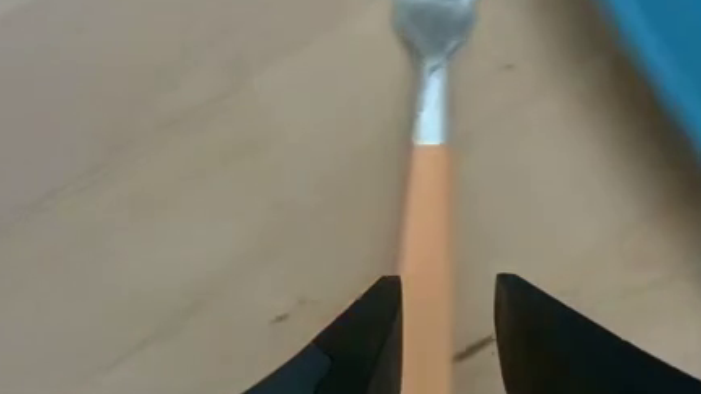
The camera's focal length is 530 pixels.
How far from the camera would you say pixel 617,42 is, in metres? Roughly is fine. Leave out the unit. 0.16
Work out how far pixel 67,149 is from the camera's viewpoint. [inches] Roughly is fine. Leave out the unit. 6
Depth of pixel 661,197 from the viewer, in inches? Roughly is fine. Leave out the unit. 6
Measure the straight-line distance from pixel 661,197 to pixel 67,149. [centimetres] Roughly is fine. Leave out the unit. 17
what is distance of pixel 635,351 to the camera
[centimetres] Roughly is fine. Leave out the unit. 7
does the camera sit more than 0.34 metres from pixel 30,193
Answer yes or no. No
